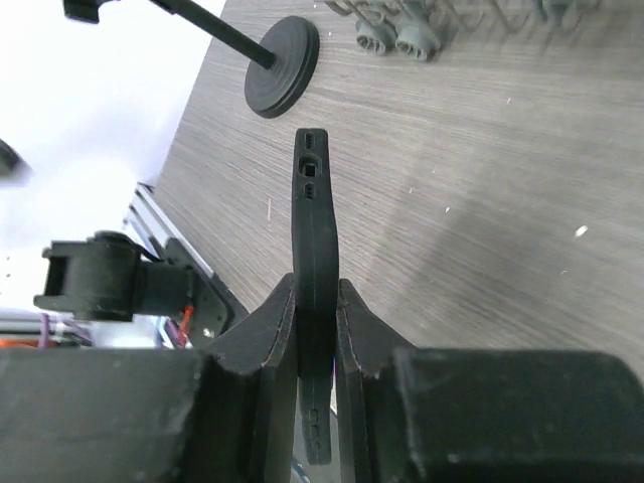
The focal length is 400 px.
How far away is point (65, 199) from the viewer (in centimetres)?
64.2

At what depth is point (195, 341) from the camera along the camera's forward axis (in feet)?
1.456

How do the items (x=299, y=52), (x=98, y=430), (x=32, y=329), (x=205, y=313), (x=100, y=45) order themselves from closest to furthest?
(x=98, y=430)
(x=299, y=52)
(x=205, y=313)
(x=100, y=45)
(x=32, y=329)

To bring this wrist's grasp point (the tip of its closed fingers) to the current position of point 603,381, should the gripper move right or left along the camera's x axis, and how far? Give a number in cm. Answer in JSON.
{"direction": "right", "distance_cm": 2.6}

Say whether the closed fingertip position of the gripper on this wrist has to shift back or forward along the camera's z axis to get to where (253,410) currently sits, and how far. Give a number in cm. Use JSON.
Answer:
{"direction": "back", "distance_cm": 9.6}

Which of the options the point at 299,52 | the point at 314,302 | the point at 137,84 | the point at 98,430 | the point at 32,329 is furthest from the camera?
the point at 32,329

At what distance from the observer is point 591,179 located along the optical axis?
20.8 cm

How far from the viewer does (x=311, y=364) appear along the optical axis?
123mm

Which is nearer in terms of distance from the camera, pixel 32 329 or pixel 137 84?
pixel 137 84

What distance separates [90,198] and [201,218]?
28.8cm

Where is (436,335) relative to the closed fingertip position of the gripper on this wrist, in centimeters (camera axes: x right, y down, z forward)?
(7.5, 4.3, 10.3)

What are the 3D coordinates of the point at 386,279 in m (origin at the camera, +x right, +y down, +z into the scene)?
(0.046, 0.028, 0.288)

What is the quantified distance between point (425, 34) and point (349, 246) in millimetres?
164

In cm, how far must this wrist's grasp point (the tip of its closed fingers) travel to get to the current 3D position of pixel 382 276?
14.9

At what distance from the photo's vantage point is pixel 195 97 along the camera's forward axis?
600 millimetres

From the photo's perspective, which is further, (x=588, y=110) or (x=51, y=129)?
(x=51, y=129)

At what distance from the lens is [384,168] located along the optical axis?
12.18 inches

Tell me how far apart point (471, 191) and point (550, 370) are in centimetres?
23.8

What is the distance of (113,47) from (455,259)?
60.3cm

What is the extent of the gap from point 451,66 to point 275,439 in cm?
28.6

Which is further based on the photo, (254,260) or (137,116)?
(137,116)

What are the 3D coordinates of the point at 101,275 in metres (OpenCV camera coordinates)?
(-0.214, 0.033, 0.376)

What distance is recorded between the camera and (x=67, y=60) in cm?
56.3

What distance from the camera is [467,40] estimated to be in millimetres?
279

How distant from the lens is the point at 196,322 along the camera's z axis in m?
0.448

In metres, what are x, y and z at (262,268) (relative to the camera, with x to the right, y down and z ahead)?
(-0.062, 0.027, 0.396)

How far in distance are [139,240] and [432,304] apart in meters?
0.539
